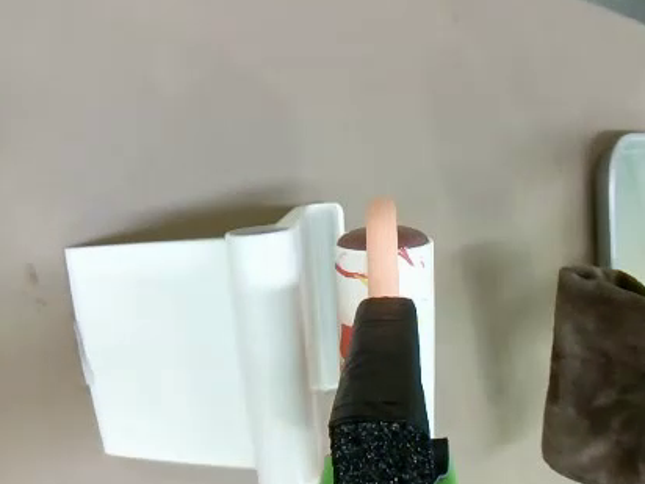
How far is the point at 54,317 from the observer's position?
242 mm

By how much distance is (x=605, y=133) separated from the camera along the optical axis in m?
0.48

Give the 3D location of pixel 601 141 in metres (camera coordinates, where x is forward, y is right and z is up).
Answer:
(0.483, 0.258, 0.099)

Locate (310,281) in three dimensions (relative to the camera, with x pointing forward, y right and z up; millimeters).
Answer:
(238, -5, -16)

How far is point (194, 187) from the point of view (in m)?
0.28

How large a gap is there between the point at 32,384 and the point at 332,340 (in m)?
0.14

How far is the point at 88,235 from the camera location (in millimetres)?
249

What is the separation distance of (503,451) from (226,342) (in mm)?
312

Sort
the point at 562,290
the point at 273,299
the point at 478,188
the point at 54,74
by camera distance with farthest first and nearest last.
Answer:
the point at 478,188, the point at 562,290, the point at 54,74, the point at 273,299

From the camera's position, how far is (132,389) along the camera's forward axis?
243 mm

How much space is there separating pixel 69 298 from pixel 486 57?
31.7cm

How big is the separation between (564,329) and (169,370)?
237 millimetres

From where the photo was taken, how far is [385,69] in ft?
1.11

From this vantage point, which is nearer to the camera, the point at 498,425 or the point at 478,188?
the point at 478,188

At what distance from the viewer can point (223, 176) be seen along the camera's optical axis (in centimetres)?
28.6

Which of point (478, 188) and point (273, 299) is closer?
point (273, 299)

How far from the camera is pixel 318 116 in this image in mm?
314
